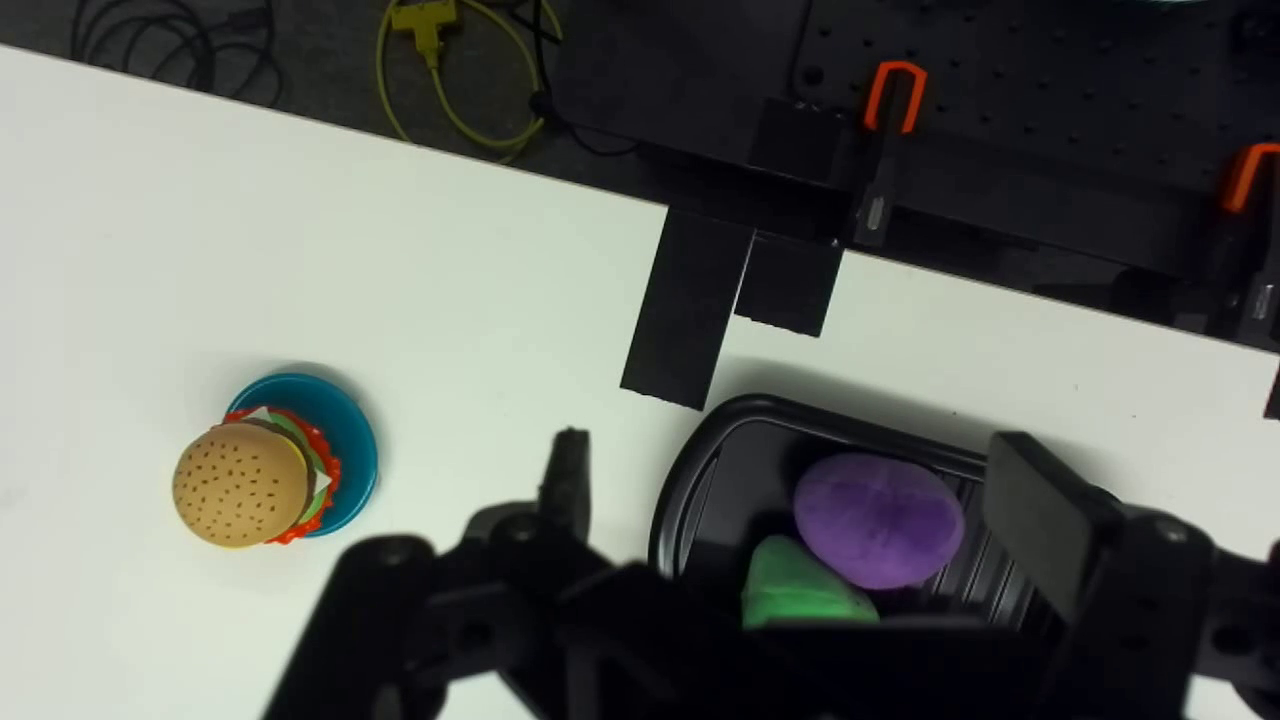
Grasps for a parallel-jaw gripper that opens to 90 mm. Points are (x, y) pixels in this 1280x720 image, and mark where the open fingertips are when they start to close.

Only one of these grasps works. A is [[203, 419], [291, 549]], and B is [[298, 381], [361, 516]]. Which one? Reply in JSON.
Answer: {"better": "A", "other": "slips"}

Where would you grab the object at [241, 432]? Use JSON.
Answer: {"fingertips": [[224, 410], [284, 548]]}

